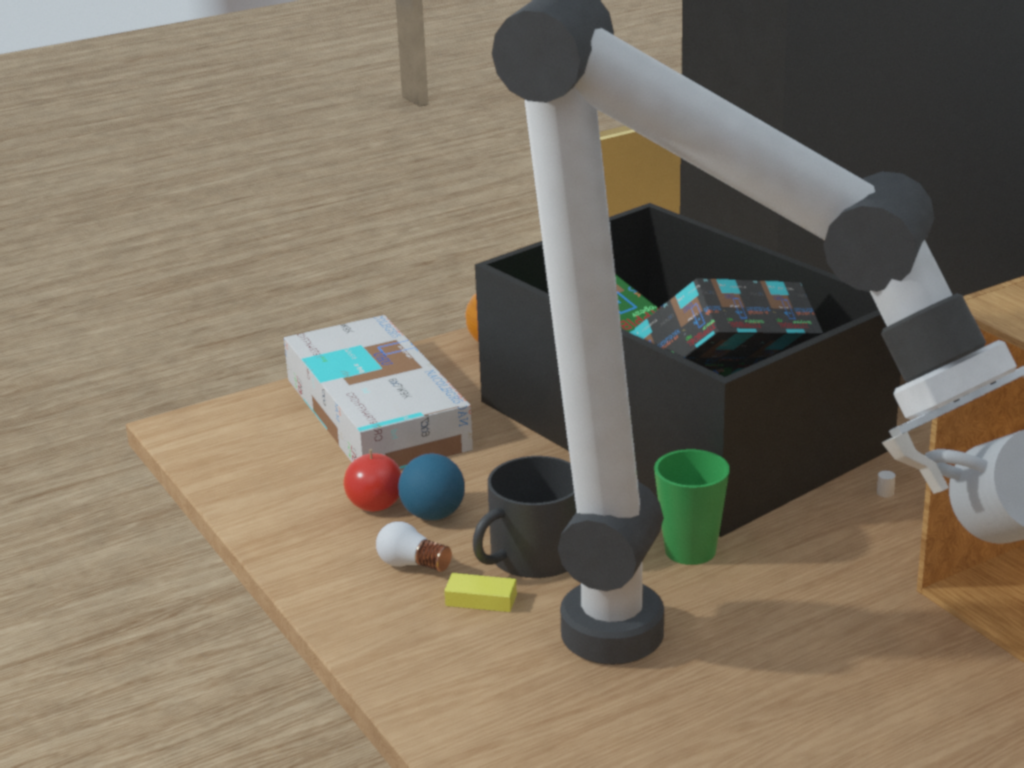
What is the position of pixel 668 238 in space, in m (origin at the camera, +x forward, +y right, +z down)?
(1.979, 0.181, -0.169)

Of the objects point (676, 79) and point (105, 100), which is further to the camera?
point (105, 100)

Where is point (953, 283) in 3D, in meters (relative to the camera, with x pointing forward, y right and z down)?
(2.055, 0.531, -0.121)

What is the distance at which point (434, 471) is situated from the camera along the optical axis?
168.0 centimetres

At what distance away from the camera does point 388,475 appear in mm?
1709

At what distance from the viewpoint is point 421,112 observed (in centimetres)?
513.0

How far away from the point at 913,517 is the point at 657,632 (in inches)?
13.42

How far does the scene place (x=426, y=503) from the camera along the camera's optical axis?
1.68 meters

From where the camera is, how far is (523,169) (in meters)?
4.67

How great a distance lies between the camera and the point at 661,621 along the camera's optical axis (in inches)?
59.19

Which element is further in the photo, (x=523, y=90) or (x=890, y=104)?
(x=890, y=104)

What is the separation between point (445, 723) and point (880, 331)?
0.62 metres

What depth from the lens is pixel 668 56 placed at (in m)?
5.54

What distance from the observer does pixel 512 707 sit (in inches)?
57.02

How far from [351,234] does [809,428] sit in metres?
2.73

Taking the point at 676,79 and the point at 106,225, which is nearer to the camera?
the point at 676,79

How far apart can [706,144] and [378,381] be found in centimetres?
67.1
